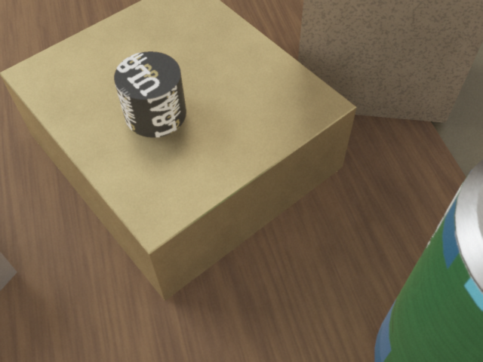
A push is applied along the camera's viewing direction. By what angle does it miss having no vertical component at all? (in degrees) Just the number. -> 56
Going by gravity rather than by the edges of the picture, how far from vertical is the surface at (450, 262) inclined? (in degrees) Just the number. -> 0
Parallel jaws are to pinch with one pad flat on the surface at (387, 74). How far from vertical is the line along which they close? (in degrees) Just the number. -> 90
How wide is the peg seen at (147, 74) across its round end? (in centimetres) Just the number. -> 2.8
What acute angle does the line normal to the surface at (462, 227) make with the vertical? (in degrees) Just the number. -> 45
